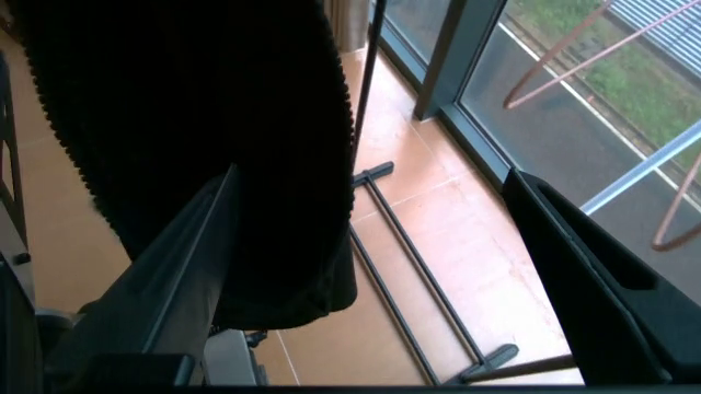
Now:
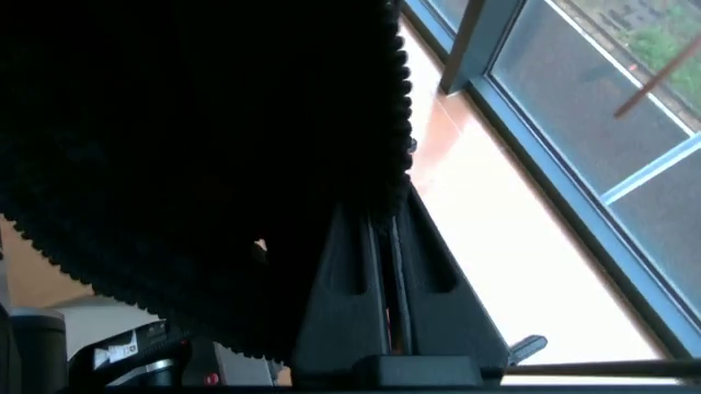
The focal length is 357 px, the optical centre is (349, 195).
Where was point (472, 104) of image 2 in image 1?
[444, 130]
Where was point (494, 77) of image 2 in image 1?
[463, 105]
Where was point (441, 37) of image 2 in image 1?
[415, 69]
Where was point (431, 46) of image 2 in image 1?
[405, 77]
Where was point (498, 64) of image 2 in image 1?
[467, 93]
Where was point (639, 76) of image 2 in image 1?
[596, 105]
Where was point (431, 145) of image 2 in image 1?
[406, 167]
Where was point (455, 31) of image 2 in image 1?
[427, 63]
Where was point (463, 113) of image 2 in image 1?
[436, 137]
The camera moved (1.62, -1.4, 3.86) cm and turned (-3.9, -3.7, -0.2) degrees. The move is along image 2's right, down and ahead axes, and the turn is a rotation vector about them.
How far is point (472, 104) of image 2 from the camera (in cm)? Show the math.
Match in image 1: (444, 130)
Lens distortion: small
Corrected for the turn = (444, 130) rotated by (3.9, 3.7, 0.2) degrees = (471, 103)
Shift in x = 471 − 472 = -1 px, too small to triangulate
Estimated depth ≈ 137.1 cm
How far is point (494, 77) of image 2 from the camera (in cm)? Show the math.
Match in image 1: (463, 105)
Lens distortion: small
Corrected for the turn = (463, 105) rotated by (3.9, 3.7, 0.2) degrees = (492, 77)
Shift in x = 492 − 494 = -2 px, too small to triangulate
Estimated depth ≈ 133.8 cm
